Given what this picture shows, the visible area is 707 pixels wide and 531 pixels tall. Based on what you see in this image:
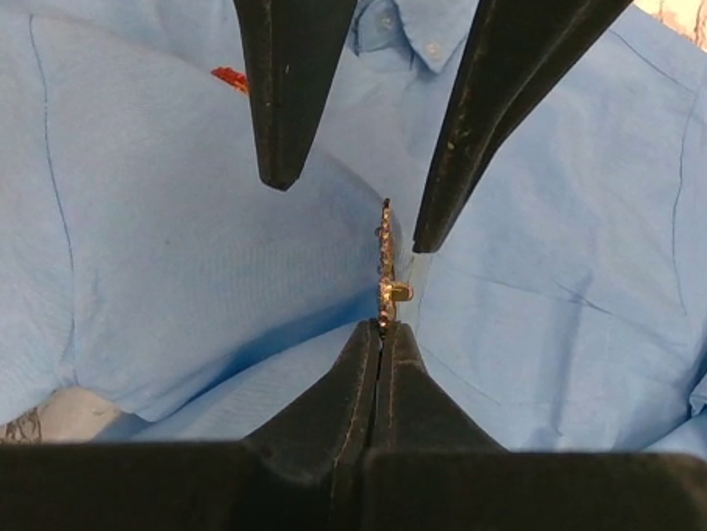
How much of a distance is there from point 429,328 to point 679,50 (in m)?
0.239

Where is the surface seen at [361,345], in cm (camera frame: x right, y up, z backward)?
(0.2, -1.7, -12.7)

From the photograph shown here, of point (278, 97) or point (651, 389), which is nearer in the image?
point (278, 97)

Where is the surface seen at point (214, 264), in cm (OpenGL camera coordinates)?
(-4.1, 0.0, -18.6)

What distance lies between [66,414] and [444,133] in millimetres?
229

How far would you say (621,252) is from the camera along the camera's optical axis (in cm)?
32.9

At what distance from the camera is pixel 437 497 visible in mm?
32

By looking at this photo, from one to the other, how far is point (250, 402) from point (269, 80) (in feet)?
0.323

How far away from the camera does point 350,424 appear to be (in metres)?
0.087

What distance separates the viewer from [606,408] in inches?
12.22

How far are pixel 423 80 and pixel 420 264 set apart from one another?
9.7 cm

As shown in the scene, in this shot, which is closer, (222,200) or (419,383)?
(419,383)

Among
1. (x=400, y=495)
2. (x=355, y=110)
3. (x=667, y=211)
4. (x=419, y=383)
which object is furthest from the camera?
(x=667, y=211)

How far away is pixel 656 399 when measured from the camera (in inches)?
12.52

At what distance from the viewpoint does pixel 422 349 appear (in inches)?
11.68

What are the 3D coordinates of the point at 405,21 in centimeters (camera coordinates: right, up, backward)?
(2.7, 12.7, -31.5)

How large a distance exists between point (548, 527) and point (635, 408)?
0.323 metres

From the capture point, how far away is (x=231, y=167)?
19.1 centimetres

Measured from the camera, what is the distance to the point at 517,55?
93 mm

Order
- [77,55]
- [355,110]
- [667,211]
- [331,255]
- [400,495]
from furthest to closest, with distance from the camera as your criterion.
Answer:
[667,211]
[355,110]
[77,55]
[331,255]
[400,495]

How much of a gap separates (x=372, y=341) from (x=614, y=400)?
233 millimetres

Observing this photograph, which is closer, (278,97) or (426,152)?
(278,97)

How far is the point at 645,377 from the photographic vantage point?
0.319 meters
